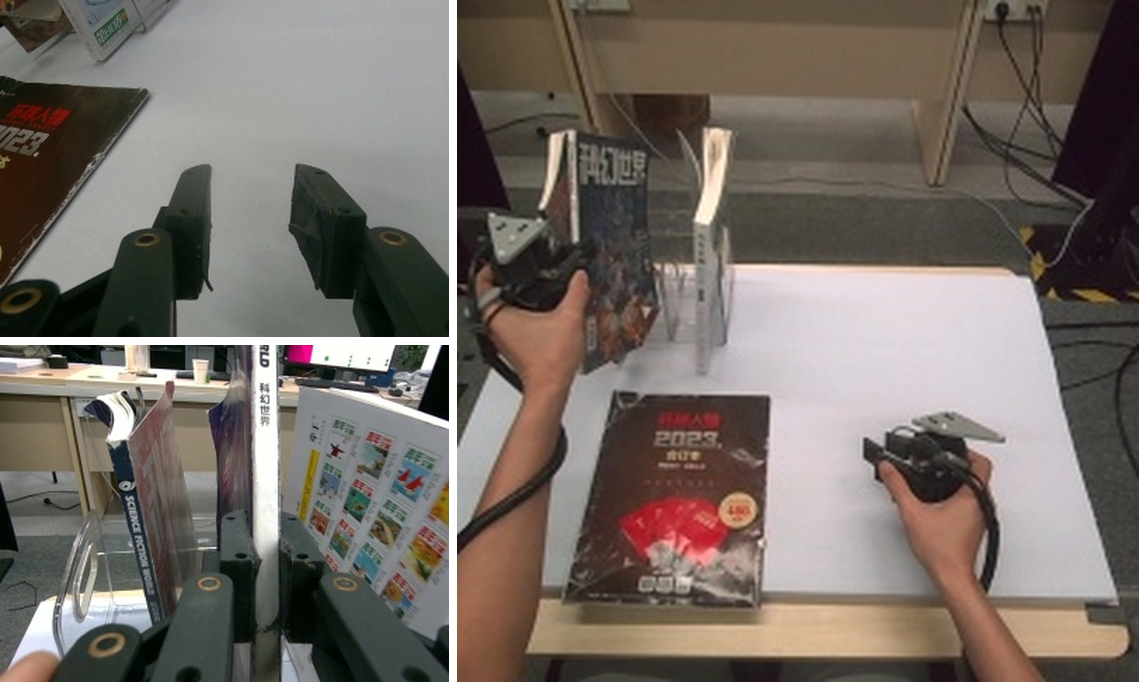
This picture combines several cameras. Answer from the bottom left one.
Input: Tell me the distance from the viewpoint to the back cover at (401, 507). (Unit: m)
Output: 0.191
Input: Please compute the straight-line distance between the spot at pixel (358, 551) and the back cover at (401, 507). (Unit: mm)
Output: 51
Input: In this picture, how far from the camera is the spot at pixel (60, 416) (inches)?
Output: 52.4
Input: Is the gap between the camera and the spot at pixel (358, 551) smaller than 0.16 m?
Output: No
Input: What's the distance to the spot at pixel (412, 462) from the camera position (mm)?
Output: 183
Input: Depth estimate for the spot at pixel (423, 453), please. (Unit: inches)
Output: 6.9
